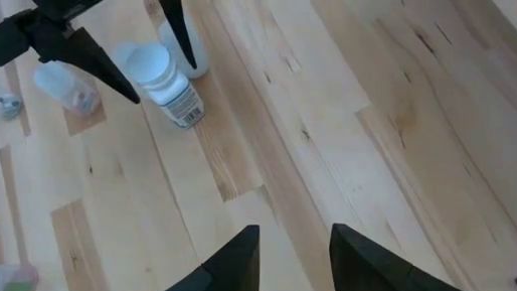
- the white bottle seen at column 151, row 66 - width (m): 0.035
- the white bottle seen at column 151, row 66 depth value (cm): 27.3
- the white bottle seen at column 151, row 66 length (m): 0.088
